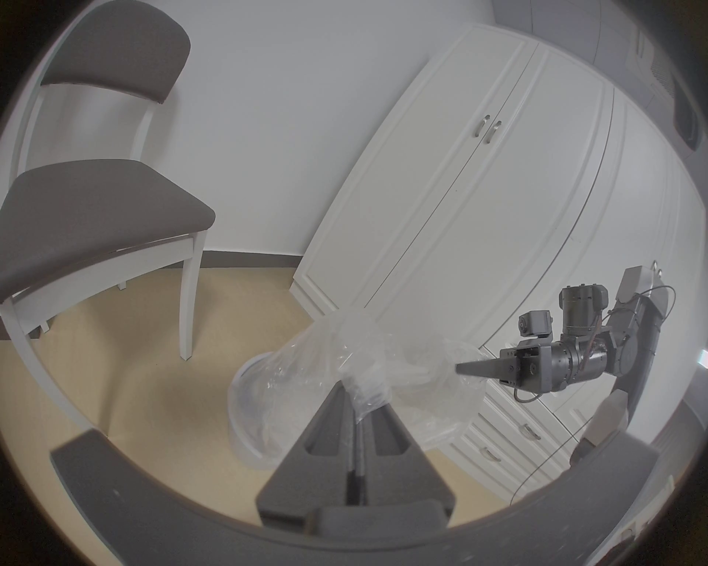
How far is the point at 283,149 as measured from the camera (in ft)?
2.146

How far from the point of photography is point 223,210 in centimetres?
65.2

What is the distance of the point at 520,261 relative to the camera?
45.3 cm

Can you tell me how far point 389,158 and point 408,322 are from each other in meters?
0.625

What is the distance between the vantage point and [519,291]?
1.502ft

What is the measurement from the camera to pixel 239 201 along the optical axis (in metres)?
0.679

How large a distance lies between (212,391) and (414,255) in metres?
0.748

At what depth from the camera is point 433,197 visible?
0.580 meters

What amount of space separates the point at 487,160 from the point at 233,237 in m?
1.043

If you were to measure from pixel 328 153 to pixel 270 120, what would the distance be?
0.334 meters

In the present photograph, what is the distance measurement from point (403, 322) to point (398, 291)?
112 mm

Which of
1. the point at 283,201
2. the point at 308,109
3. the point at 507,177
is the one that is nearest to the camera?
the point at 507,177

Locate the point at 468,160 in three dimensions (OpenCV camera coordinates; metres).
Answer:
(0.382, -0.406, 0.505)

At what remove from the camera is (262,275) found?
95.9 cm

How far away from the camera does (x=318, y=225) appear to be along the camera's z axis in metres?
1.112

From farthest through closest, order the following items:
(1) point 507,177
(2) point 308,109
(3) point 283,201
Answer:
(3) point 283,201 → (2) point 308,109 → (1) point 507,177

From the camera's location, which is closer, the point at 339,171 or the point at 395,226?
the point at 395,226

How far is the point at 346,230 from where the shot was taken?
30.29 inches

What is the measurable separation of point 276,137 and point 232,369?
0.841m

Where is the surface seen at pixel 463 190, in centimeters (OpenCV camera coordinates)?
(35.7, -29.9, 52.6)

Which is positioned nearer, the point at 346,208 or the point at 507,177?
the point at 507,177

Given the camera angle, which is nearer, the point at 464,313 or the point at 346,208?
the point at 464,313

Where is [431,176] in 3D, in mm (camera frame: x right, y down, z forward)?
(269, -366, 575)
